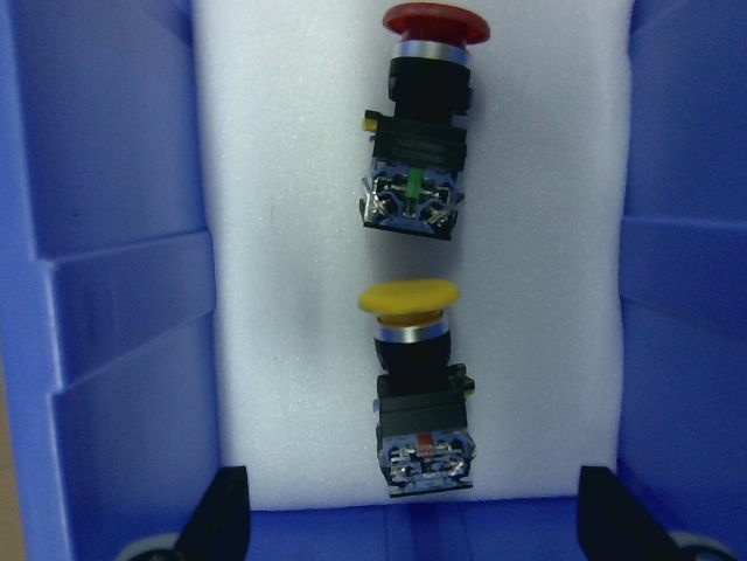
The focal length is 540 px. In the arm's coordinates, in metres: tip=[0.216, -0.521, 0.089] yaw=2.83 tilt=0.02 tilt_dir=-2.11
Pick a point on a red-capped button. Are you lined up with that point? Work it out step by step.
Red-capped button: pixel (455, 26)
Where the gripper would land: (409, 423)
Offset right in the picture: about 0.016 m
Offset up in the picture: about 0.139 m
Picture right, in the arm's axes = (cos(yaw), sin(yaw)) = (cos(2.83), sin(2.83)) = (-0.952, 0.307)
Picture up, in the arm's axes = (-sin(yaw), cos(yaw)) = (-0.307, -0.952)
Move = offset right * picture right + offset up * picture up = 0.016 * (-0.952, 0.307) + 0.139 * (-0.307, -0.952) = (-0.058, -0.127) m
Goal = tip + move = (0.216, -0.521) + (-0.058, -0.127) = (0.158, -0.648) m
Distance to move = sqrt((-0.058)^2 + (-0.127)^2) = 0.140 m
Lined up (within 0.02 m)? 0.140 >= 0.02, so no
